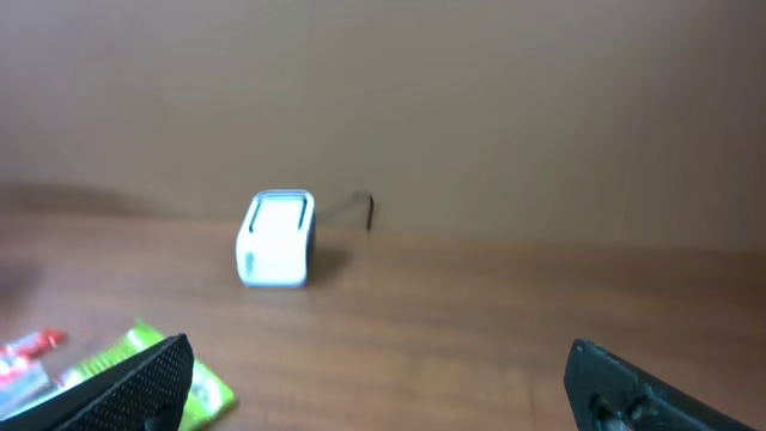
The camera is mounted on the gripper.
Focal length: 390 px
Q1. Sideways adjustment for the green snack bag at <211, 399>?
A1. About 14.1 centimetres left.

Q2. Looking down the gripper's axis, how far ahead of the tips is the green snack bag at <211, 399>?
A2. Still 15.5 centimetres.

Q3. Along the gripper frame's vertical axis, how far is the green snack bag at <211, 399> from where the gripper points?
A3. Shift 20.2 centimetres down.

